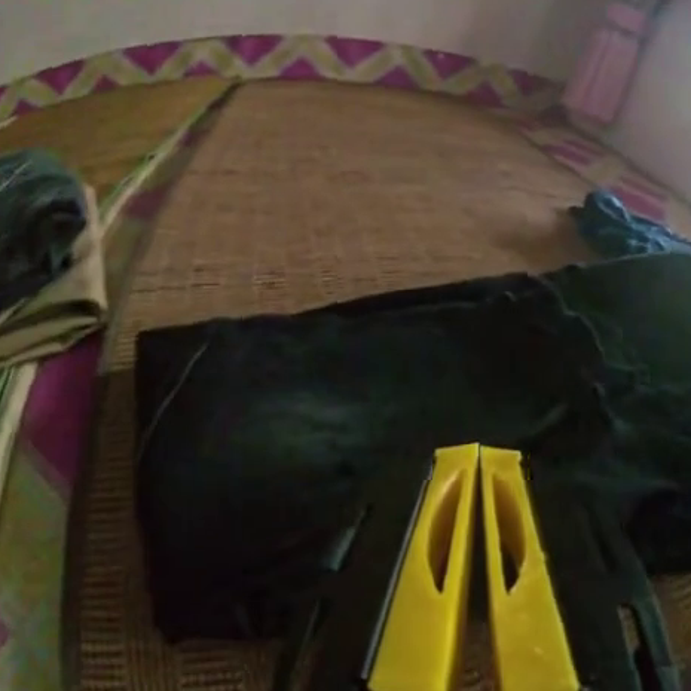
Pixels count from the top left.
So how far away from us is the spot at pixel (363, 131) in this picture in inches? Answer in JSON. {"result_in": 37.3}
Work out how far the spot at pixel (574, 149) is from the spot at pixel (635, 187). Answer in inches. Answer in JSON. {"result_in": 11.7}
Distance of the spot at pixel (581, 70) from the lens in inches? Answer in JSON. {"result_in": 56.0}
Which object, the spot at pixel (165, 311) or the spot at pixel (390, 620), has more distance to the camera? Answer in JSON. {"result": "spot at pixel (165, 311)"}
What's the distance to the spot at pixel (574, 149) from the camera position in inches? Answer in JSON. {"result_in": 49.2}
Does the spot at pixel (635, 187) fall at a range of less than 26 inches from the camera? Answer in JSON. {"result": false}
